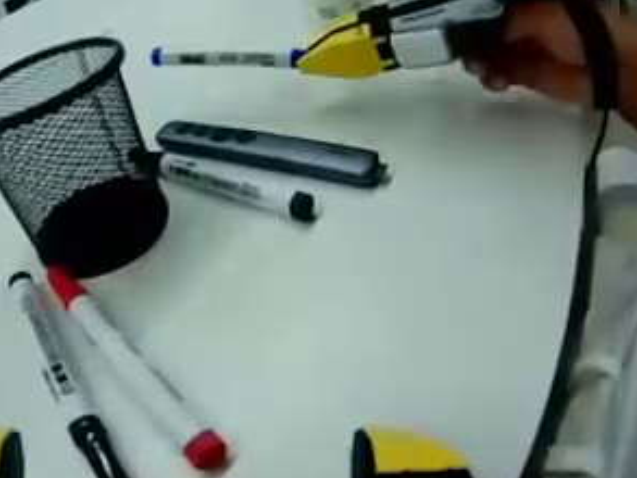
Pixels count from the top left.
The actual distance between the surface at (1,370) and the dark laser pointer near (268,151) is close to 18.7 centimeters.
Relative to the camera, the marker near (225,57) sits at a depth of 29.0 centimeters.
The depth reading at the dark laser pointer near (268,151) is 26.1 centimeters.
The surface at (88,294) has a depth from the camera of 19.4 centimeters.
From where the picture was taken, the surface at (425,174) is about 25.5 centimeters away.
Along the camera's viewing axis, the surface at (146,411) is 16.1 centimeters out.
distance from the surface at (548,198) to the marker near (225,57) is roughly 22.4 centimeters
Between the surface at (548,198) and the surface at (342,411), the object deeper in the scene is the surface at (548,198).
